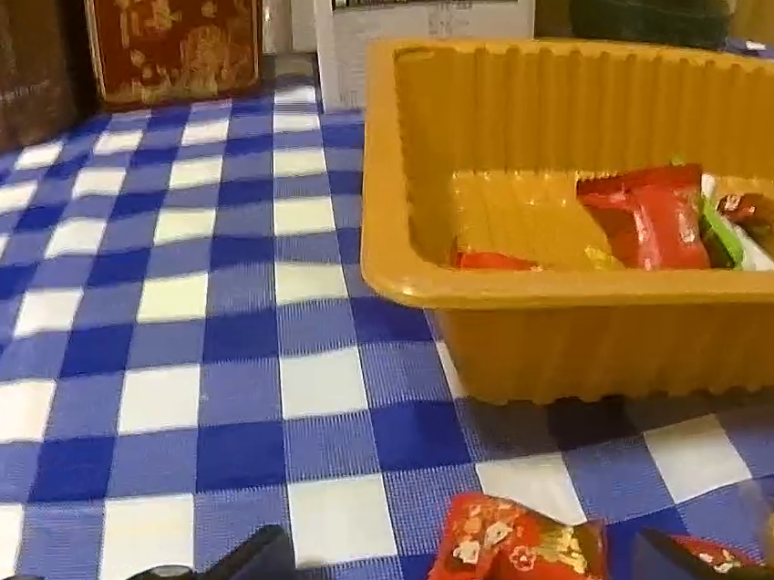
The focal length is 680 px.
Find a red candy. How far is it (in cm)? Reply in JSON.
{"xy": [499, 545], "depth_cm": 16.1}
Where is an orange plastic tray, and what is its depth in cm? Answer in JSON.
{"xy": [453, 105], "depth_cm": 31.3}
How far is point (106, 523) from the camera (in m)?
0.172
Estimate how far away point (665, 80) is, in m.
0.316
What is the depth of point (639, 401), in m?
0.221
